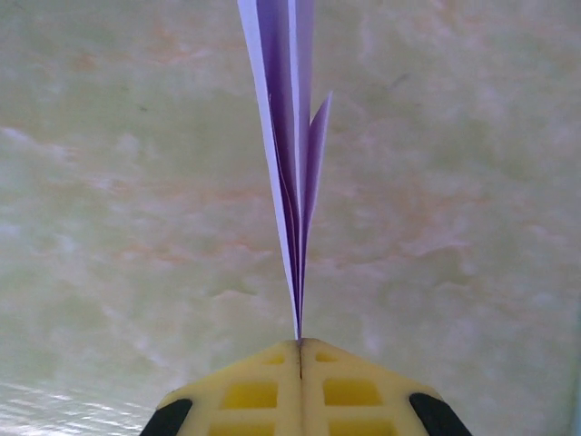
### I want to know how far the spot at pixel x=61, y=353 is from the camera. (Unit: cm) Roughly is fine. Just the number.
19

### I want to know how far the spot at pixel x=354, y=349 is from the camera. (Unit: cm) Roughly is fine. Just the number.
23

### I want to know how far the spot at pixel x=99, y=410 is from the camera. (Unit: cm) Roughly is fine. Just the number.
19

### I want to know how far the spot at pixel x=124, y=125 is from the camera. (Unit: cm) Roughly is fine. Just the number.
21

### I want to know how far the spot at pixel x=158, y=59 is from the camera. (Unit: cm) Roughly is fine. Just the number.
22

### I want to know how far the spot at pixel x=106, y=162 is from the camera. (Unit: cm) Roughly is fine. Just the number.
21

